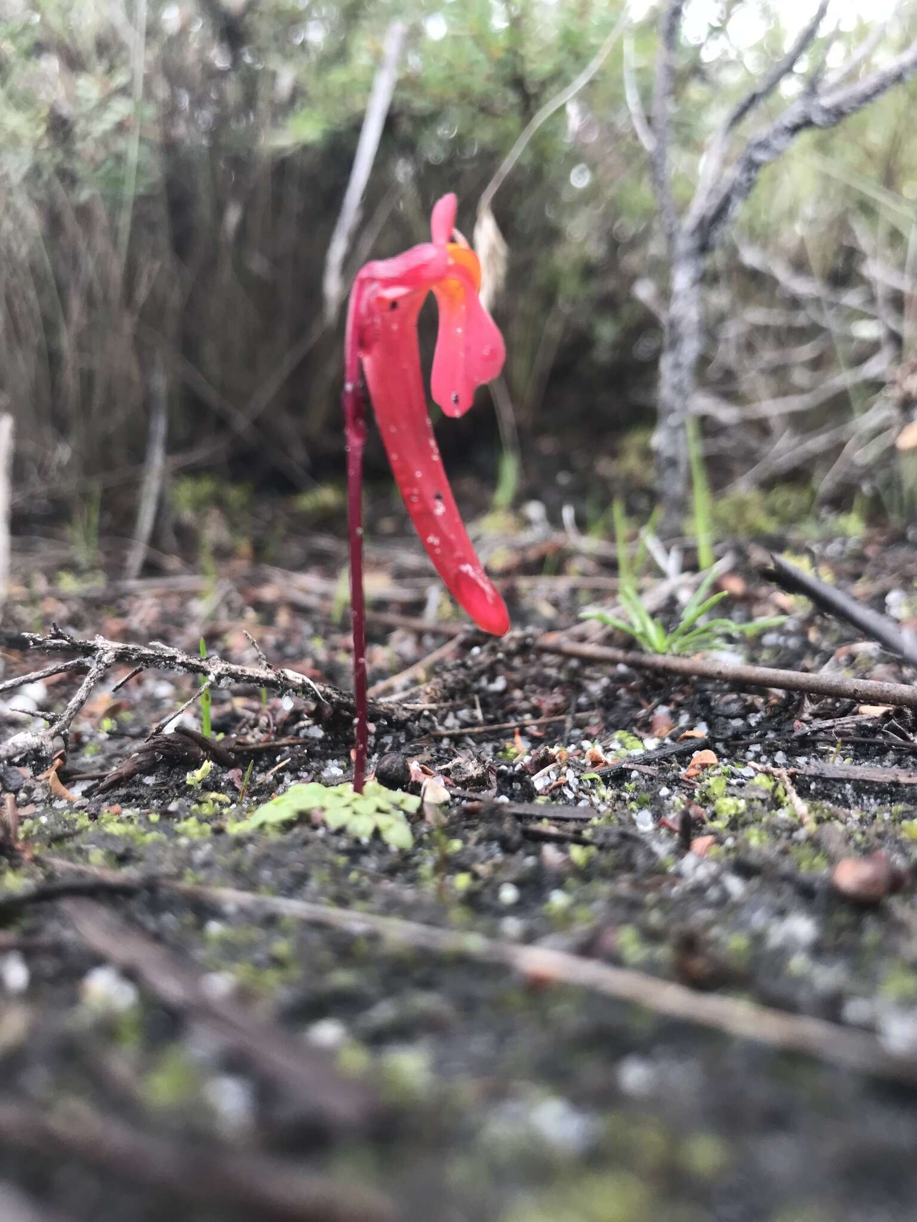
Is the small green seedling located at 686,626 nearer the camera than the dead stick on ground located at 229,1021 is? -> No
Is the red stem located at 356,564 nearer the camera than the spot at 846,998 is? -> No
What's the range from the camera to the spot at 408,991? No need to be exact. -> 5 cm
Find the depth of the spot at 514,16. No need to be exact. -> 13 cm
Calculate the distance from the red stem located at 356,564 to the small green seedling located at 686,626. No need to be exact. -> 4 cm
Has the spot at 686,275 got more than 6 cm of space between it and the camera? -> Yes
